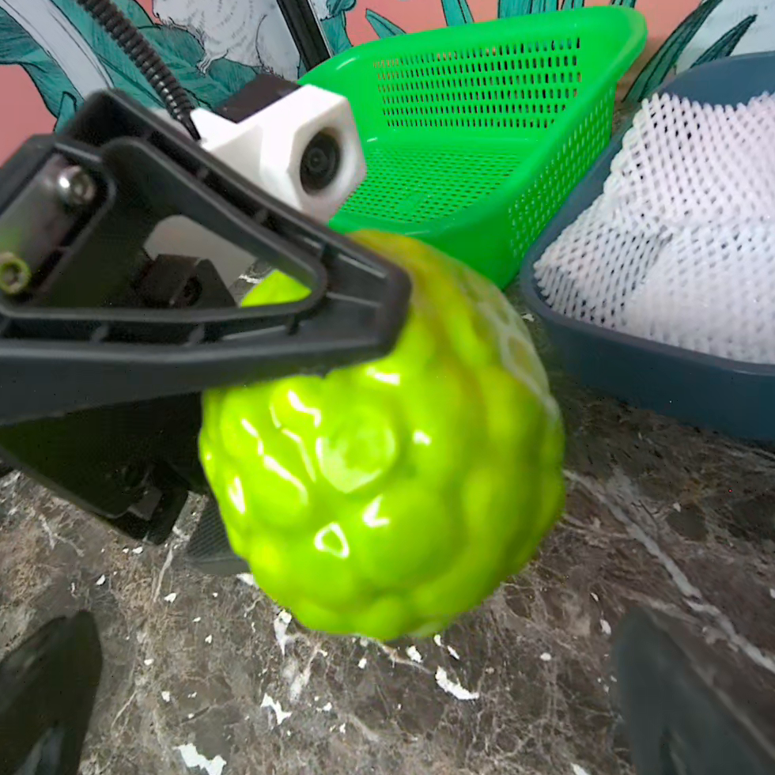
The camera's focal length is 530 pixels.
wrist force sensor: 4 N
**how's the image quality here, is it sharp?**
it's well lit with bright glare spots, but a bit soft and blurry in places.

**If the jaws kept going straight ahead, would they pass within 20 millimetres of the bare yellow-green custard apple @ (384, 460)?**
no

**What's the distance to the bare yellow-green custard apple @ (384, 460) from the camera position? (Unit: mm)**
82 millimetres

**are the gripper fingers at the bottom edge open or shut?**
they look open, with a wide gap between the two dark fingers at the bottom corners.

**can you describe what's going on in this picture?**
a shiny, bumpy yellow-green fruit is up close in the middle, with a black robot gripper and a small white camera beside it. behind it are a green plastic basket and a dark blue-grey bin holding white foam netting. it's all on a dark marbled surface, with a pink and teal patterned backdrop at the top.

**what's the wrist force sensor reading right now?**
it's reading 4 N.

